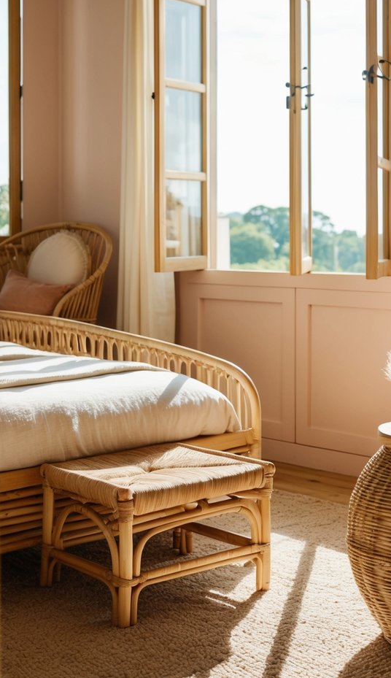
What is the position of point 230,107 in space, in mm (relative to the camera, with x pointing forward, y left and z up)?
(5342, -196, 1281)

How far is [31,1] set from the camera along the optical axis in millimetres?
5243

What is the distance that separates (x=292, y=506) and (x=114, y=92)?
2.52 meters

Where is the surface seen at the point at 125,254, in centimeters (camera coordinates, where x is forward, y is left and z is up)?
(483, 35, 42)

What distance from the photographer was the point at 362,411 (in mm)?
4099

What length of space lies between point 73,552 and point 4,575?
0.86ft

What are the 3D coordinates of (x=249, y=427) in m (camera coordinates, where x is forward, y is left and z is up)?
(3.20, -0.18, -0.29)

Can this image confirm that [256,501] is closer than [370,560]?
No

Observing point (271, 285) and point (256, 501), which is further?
point (271, 285)

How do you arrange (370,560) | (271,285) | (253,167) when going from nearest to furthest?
(370,560) → (271,285) → (253,167)

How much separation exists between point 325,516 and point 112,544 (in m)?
1.29

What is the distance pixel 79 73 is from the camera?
525 centimetres

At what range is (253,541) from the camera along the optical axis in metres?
2.67

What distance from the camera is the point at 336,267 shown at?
7222 mm

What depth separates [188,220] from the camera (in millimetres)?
4587

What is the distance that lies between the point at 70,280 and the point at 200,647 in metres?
2.70

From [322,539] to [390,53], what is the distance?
1.90 meters

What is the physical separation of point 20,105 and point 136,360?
7.37 feet

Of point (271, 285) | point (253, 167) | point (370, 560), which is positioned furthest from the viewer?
point (253, 167)

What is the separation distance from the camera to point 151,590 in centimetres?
272

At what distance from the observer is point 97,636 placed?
2361mm

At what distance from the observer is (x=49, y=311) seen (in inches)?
179

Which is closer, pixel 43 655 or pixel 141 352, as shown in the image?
pixel 43 655
